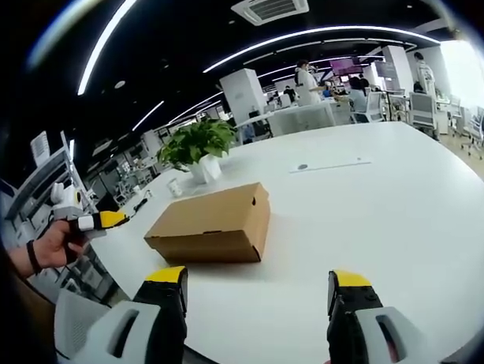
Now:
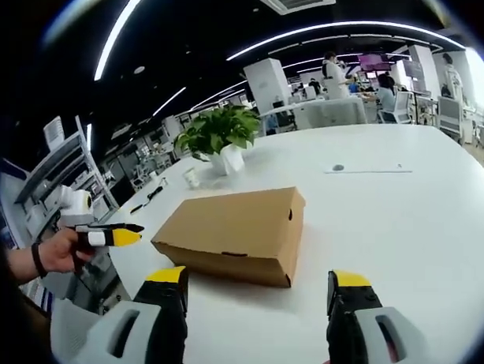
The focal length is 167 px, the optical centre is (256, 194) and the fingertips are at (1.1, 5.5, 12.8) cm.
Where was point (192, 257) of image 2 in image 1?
[179, 245]
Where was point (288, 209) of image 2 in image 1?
[252, 197]
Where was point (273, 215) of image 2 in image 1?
[240, 202]
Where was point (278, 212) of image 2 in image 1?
[244, 200]
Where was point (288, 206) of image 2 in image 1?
[252, 195]
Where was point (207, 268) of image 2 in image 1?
[192, 254]
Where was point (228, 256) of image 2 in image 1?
[207, 234]
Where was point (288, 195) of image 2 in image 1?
[252, 188]
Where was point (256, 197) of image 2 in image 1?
[228, 192]
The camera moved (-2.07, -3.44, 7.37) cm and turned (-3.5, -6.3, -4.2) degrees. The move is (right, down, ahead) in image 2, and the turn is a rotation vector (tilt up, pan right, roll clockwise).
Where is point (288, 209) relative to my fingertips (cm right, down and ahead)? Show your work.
Match in image 1: (252, 197)
Lens distortion: small
Without the rotation = (252, 197) rotated by (3.5, 6.3, 4.2) degrees = (271, 187)
Disparity in y = 187 - 209 = -22 px
Pixels from centre = 187 - 194 = -7 px
Depth = (focal length * move down - pixels from centre * move ahead) / disparity = (167 * (-3.44) - (-7) * 7.37) / (-22) = (-574.48 - (-51.59)) / (-22) = -522.89 / (-22) = 23.8 cm
Right of the camera = (x - centre x) * depth / focal length = (288 - 256) * 23.8 / 167 = 4.6 cm
Down from the camera = (y - centre y) * depth / focal length = (209 - 194) * 23.8 / 167 = 2.1 cm
From the fingertips = (right, down, depth) - fingertips = (4.6, 2.1, 23.8) - (1.1, 5.5, 12.8) = (3.5, -3.4, 11.0) cm
Between the fingers? no
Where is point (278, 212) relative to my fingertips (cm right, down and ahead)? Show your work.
Match in image 1: (244, 200)
Lens distortion: small
Without the rotation = (244, 200) rotated by (3.5, 6.3, 4.2) degrees = (262, 190)
Disparity in y = 190 - 212 = -22 px
Pixels from centre = 190 - 194 = -4 px
Depth = (focal length * move down - pixels from centre * move ahead) / disparity = (167 * (-3.44) - (-4) * 7.37) / (-22) = (-574.48 - (-29.48)) / (-22) = -545 / (-22) = 24.8 cm
Right of the camera = (x - centre x) * depth / focal length = (278 - 256) * 24.8 / 167 = 3.3 cm
Down from the camera = (y - centre y) * depth / focal length = (212 - 194) * 24.8 / 167 = 2.7 cm
From the fingertips = (right, down, depth) - fingertips = (3.3, 2.7, 24.8) - (1.1, 5.5, 12.8) = (2.2, -2.8, 12.0) cm
Between the fingers? no
